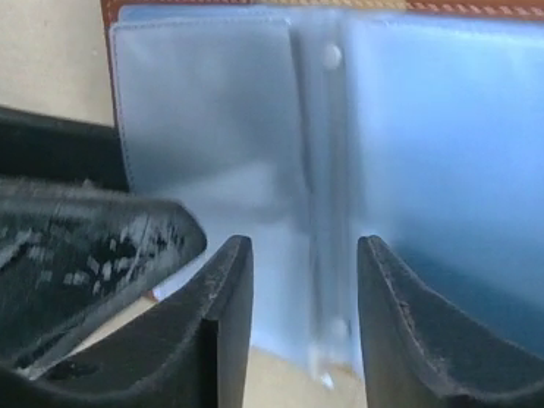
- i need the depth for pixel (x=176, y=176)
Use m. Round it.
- Estimated at 0.17 metres.
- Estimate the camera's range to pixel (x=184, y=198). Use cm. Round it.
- 17 centimetres.
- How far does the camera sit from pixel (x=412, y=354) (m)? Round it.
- Looks like 0.08 metres.
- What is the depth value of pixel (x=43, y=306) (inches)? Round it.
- It's roughly 5 inches from the lens.
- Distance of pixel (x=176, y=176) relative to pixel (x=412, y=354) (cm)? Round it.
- Somewhere around 10 centimetres.
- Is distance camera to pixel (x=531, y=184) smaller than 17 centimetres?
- yes
